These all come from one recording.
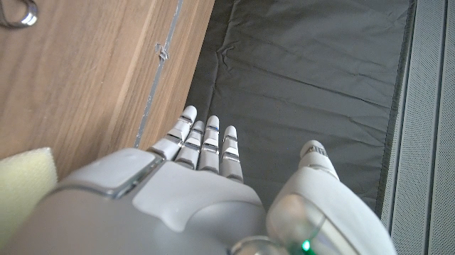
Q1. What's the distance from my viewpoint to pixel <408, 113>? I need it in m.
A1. 1.087m.

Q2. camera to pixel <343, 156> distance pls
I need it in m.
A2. 0.632m.

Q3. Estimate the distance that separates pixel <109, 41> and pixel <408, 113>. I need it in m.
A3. 1.637m.

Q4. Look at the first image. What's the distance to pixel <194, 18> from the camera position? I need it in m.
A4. 0.406m.

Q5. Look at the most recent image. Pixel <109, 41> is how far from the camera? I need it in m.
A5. 0.163m.

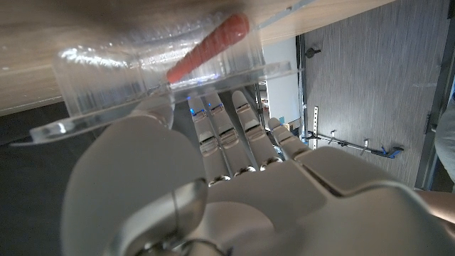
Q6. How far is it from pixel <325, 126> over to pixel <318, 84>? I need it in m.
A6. 0.405m.

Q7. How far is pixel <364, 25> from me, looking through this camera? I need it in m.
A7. 1.123m.

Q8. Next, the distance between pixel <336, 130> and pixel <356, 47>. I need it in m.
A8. 0.692m.

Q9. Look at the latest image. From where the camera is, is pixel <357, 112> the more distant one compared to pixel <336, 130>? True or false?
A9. False.

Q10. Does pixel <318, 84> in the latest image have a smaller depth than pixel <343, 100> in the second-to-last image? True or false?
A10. False.

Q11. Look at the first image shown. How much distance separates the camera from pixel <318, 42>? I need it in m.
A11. 0.646m.

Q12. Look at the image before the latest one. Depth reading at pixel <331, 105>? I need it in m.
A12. 0.636m.

